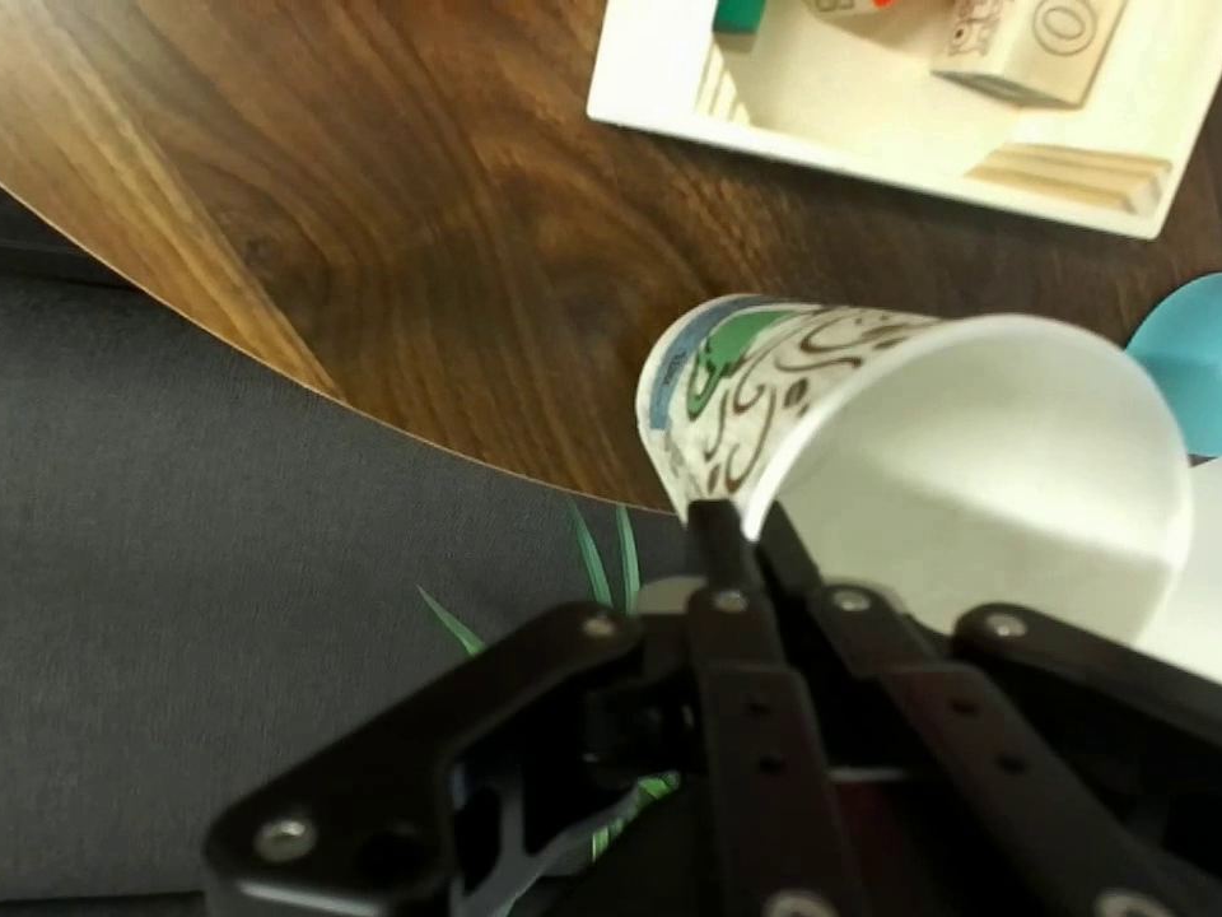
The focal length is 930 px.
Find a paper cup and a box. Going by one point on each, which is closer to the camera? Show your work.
Paper cup: pixel (960, 443), depth ≈ 20.8 cm
Box: pixel (819, 97), depth ≈ 25.2 cm
Compare the depths: 20.8 < 25.2
Closer to the camera: paper cup
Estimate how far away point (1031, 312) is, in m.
0.300
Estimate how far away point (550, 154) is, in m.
0.244
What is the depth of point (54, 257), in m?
1.136
